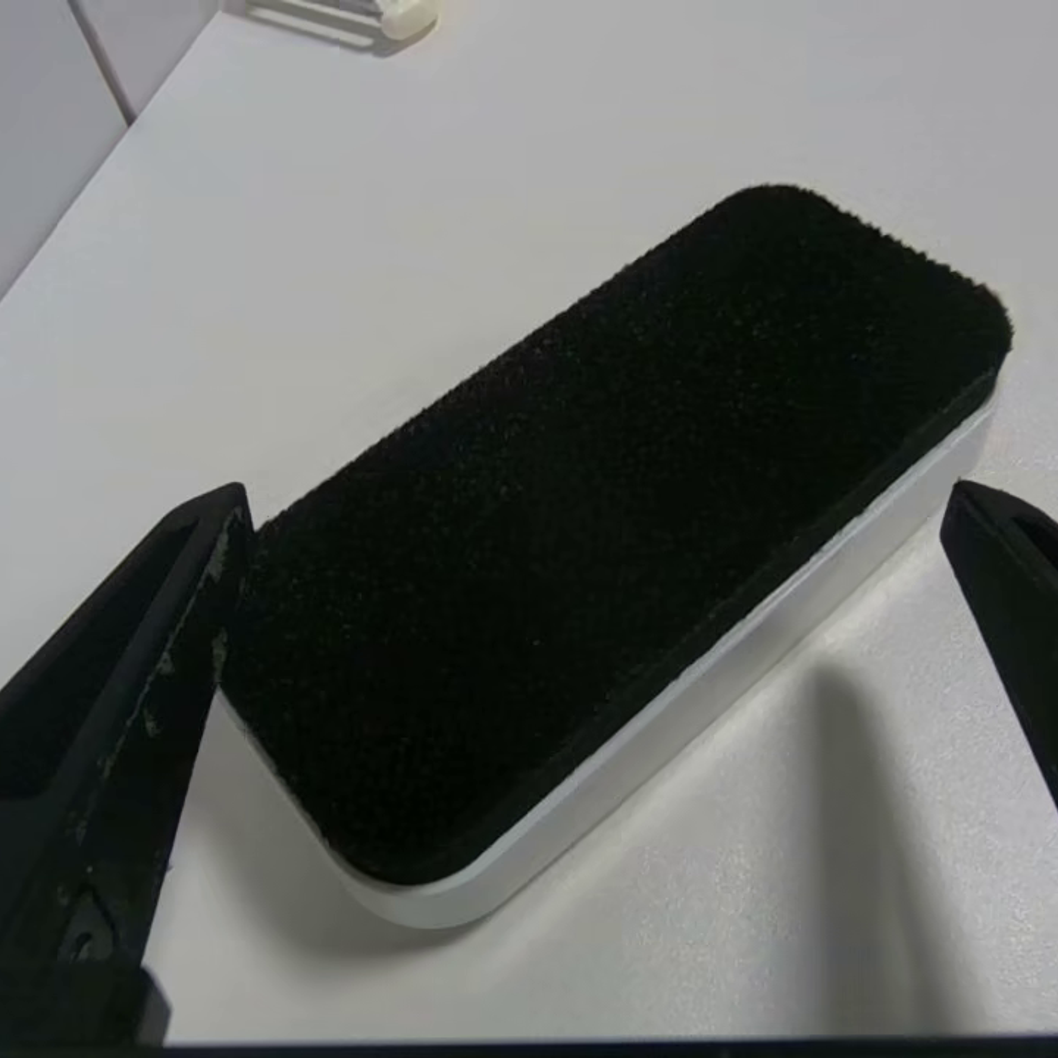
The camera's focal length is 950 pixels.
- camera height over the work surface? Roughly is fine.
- About 0.14 m
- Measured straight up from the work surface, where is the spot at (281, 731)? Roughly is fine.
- About 0.03 m
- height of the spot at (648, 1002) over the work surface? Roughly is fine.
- About 0.00 m
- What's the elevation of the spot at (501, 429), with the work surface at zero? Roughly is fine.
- About 0.03 m
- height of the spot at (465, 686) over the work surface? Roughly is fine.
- About 0.03 m
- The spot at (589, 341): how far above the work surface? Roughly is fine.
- About 0.03 m
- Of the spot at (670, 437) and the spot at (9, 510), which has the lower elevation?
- The spot at (9, 510)
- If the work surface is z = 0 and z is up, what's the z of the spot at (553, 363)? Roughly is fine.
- About 0.03 m
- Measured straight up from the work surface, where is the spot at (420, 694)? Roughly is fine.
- About 0.03 m
